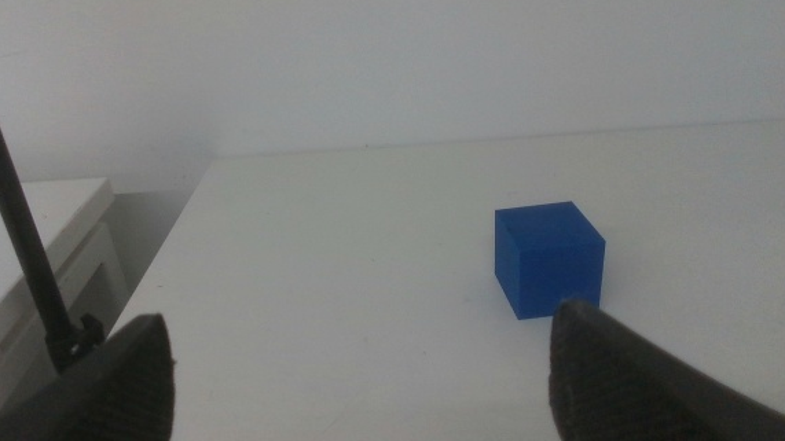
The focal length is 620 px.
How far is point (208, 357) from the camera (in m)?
0.387
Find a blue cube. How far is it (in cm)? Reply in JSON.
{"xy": [549, 241], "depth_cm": 36.6}
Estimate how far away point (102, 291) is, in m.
0.646
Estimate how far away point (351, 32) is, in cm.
59.3
